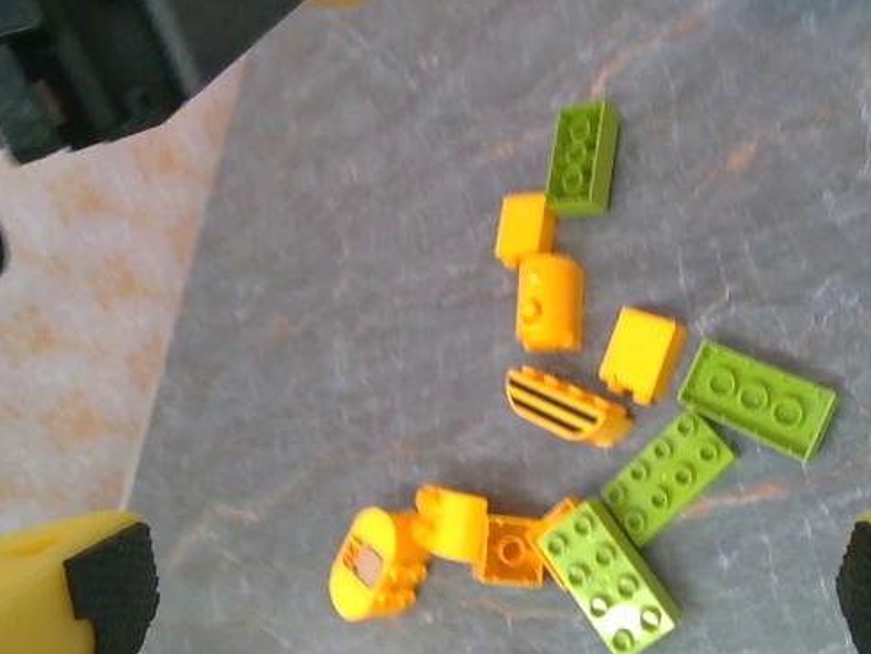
1. To tow the lime green lego @ x=687, y=457 toward the nearer side edge of the picture, do you pull it left?
no
2. With the picture turned half a revolution, where would the gripper lie relative to the green brick @ x=623, y=599, right or left?
right
